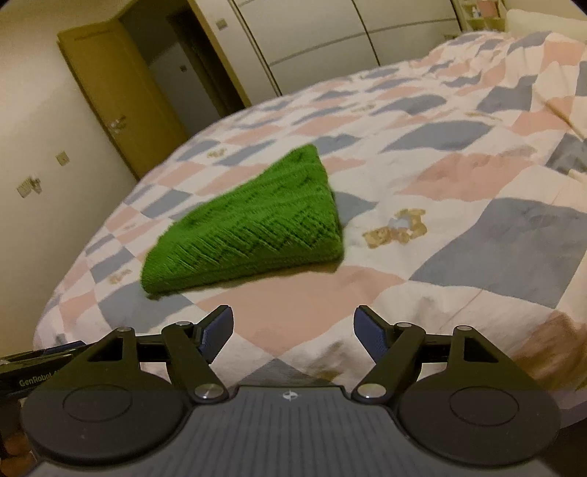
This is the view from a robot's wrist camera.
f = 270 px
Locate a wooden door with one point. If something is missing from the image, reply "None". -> column 121, row 95
